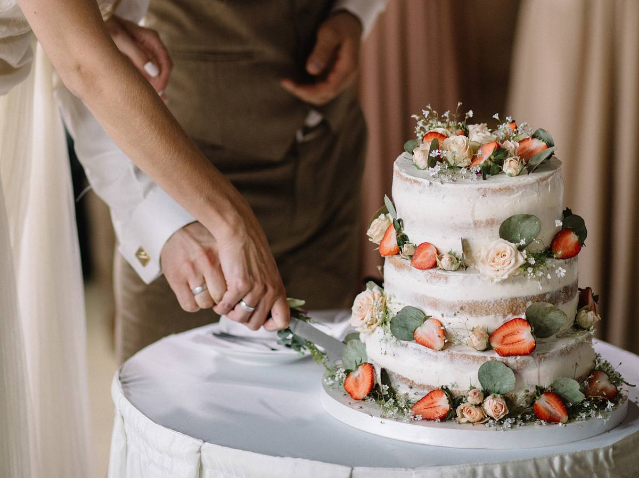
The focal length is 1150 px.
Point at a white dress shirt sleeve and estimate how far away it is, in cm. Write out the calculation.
Pixel: (122, 191)
Edges: (59, 85), (161, 271)
Size in pixels = √((161 - 59)² + (271 - 85)²) = 212 px
Real size ≈ 27.6 cm
Distance = focal length · real size / size in pixels = 1150 · 27.6 / 212 = 149.7 cm
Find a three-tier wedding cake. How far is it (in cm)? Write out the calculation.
Pixel: (477, 286)
Edges: (467, 112), (490, 421)
Size in pixels = √((490 - 467)² + (421 - 112)²) = 310 px
Real size ≈ 32.1 cm
Distance = focal length · real size / size in pixels = 1150 · 32.1 / 310 = 119.1 cm
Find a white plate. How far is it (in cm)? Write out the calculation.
Pixel: (461, 432)
Edges: (326, 409), (617, 424)
Size in pixels = √((617 - 326)² + (424 - 409)²) = 291 px
Real size ≈ 29.8 cm
Distance = focal length · real size / size in pixels = 1150 · 29.8 / 291 = 117.8 cm
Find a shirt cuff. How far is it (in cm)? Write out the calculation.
Pixel: (150, 232)
Edges: (135, 271), (167, 195)
Size in pixels = √((167 - 135)² + (271 - 195)²) = 82 px
Real size ≈ 10.4 cm
Distance = focal length · real size / size in pixels = 1150 · 10.4 / 82 = 145.9 cm
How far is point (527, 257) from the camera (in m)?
1.18
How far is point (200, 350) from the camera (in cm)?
146.7
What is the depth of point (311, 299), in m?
2.00
